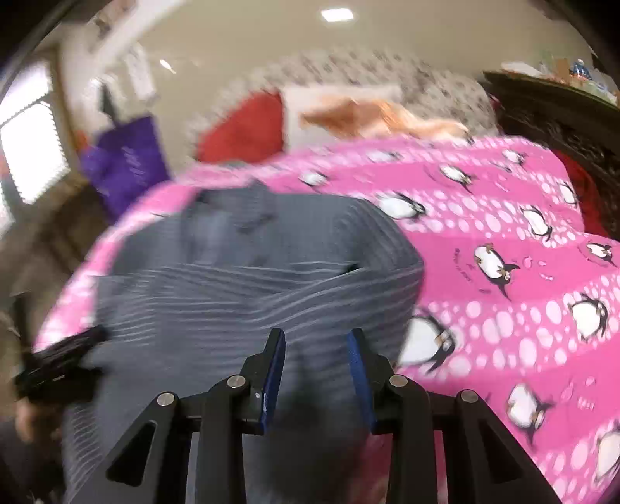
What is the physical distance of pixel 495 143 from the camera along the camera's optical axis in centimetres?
31.8

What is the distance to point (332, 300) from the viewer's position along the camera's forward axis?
0.130 m

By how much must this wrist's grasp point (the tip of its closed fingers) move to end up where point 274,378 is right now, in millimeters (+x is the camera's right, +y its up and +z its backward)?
(-14, 0, 53)

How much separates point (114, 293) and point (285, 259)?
25.6 cm

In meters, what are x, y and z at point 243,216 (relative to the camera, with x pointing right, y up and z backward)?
(-0.076, 0.065, -0.256)

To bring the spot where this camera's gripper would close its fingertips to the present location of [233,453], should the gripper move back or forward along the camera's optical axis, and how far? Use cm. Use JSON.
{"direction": "back", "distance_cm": 8.7}

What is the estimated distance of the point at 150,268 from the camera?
11.26 inches

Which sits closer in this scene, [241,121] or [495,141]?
[495,141]

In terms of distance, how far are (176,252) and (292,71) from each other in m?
0.841

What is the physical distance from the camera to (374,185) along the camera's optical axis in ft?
0.869

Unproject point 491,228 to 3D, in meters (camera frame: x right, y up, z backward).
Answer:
(0.187, 0.047, -0.194)

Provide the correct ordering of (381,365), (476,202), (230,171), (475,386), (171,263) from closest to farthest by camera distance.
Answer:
(381,365)
(475,386)
(476,202)
(171,263)
(230,171)

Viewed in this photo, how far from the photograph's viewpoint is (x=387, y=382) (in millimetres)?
69

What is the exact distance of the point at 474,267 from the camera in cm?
18.5

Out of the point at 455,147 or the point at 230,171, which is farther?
the point at 230,171

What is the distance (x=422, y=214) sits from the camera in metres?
0.222

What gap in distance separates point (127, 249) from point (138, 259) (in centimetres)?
3.6

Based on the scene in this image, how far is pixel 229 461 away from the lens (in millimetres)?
39

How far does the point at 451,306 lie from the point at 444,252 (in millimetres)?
54

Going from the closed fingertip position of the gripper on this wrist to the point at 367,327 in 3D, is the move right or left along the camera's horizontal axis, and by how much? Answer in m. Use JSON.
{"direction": "right", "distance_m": 0.028}

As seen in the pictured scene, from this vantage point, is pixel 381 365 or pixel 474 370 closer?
pixel 381 365

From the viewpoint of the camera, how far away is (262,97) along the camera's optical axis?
69.2 cm

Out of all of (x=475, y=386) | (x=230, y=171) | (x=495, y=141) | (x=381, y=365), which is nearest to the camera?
(x=381, y=365)

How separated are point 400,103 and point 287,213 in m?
0.683

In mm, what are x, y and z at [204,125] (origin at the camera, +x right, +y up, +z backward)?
(-498, 688, -864)

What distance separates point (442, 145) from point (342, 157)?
190 millimetres

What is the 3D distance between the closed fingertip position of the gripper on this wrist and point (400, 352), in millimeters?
67
